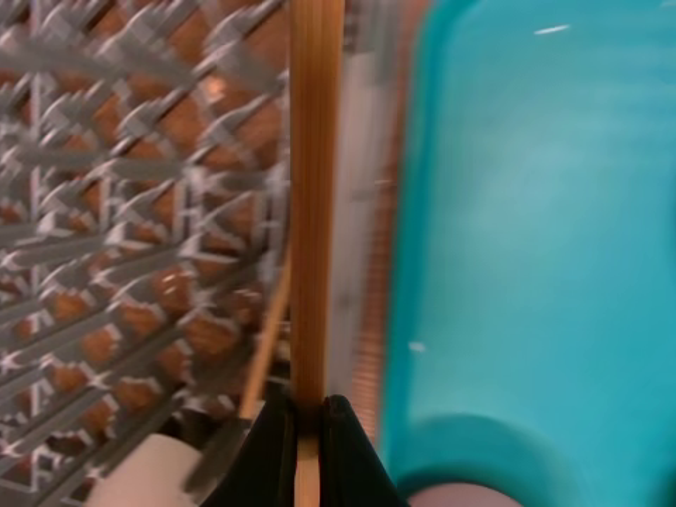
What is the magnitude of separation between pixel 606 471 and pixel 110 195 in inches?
13.84

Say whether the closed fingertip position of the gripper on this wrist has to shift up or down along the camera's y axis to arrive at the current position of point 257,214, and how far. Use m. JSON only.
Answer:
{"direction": "up", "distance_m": 0.057}

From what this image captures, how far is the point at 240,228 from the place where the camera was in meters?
0.28

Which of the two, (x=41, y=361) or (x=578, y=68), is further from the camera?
(x=41, y=361)

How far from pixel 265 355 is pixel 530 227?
177 mm

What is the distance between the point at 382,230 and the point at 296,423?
199 millimetres

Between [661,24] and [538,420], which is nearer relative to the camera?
[661,24]

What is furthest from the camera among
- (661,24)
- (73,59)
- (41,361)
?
(41,361)

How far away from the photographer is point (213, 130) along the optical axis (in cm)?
26.7

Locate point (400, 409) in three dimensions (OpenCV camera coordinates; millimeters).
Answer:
(39, 100, 295)

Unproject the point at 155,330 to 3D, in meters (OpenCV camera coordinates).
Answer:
(-0.123, 0.052, 0.300)

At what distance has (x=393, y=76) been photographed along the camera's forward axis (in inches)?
10.04

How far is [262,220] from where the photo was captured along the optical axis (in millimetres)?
276

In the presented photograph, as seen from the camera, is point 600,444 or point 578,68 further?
point 600,444

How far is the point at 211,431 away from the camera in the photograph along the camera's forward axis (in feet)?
1.01

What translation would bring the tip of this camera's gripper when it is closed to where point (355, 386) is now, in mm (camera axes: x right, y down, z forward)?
(18, 53, 205)

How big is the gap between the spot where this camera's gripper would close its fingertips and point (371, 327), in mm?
198

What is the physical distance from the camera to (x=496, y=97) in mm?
258

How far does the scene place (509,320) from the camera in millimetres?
278

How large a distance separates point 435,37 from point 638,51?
10.3 cm

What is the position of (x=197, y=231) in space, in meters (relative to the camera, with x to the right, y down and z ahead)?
(-0.088, -0.014, 0.283)

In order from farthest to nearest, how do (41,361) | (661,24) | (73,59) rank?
(41,361), (73,59), (661,24)

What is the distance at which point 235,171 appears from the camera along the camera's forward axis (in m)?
0.28

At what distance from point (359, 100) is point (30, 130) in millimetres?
221

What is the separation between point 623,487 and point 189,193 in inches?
12.56

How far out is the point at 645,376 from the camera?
0.895ft

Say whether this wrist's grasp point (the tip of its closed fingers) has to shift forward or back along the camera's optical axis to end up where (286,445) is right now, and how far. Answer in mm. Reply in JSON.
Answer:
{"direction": "back", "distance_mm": 21}
